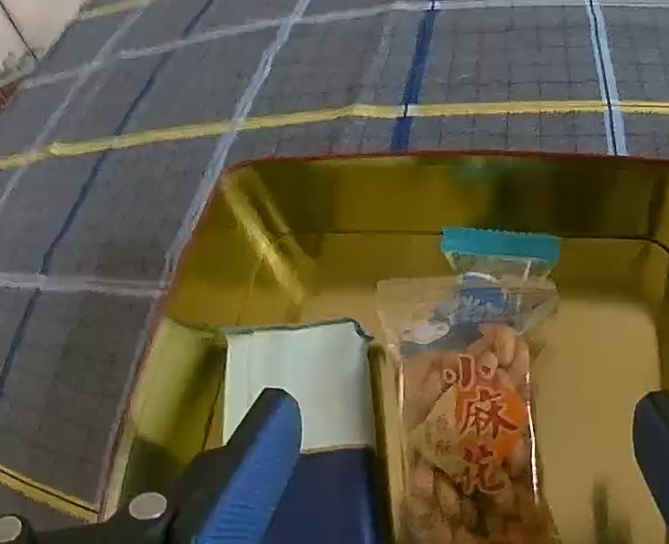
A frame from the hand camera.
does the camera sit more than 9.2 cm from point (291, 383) yes
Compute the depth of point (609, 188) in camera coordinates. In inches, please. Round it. 7 in from the camera.
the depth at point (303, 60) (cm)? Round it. 33 cm, roughly.
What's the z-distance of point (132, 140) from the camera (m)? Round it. The depth is 0.34 m.
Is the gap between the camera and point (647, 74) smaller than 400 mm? yes
